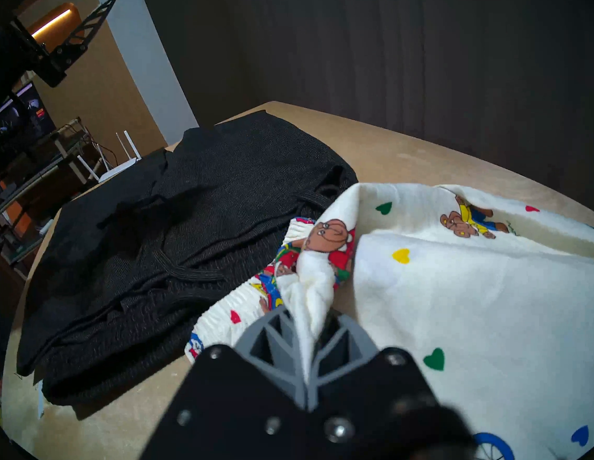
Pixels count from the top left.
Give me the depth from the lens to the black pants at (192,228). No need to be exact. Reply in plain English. Around 261 mm.
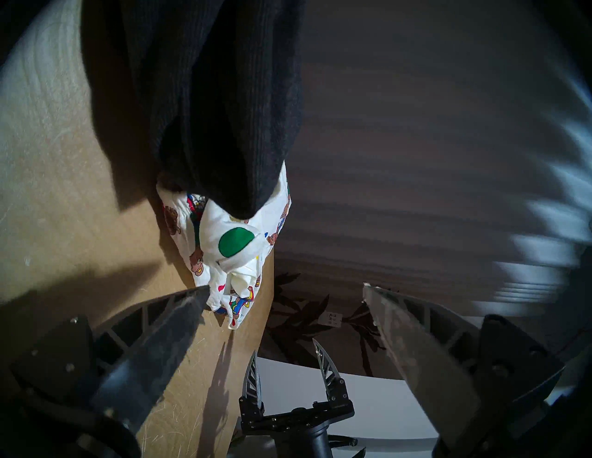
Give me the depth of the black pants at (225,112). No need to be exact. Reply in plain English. Around 91 mm.
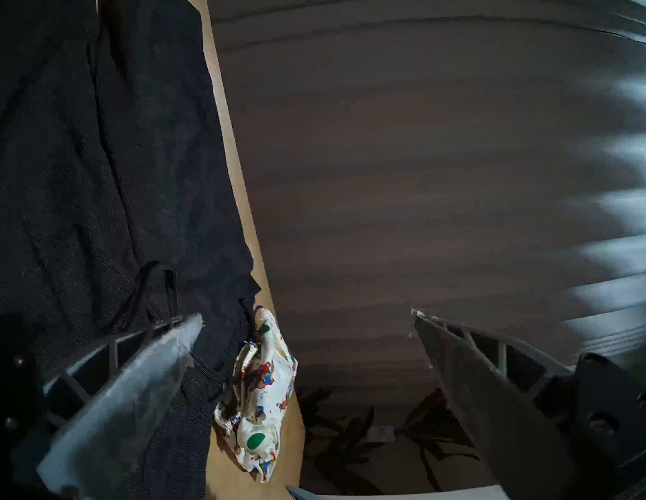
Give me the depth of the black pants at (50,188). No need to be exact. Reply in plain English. Around 162 mm.
